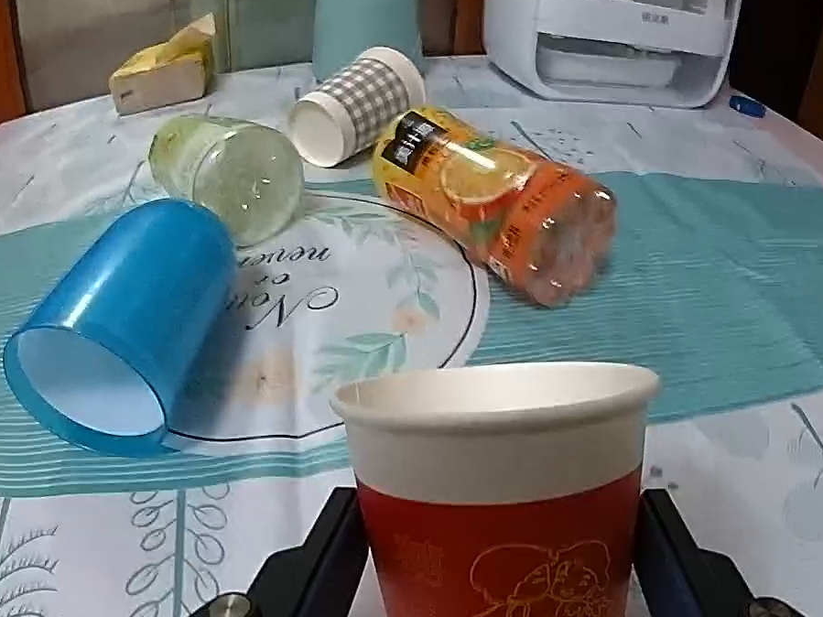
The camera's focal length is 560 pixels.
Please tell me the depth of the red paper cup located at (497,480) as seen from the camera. 9 centimetres
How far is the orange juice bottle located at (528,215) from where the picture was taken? 23 centimetres
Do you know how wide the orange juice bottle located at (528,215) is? 5 centimetres
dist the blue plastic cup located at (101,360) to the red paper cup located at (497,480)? 14 centimetres
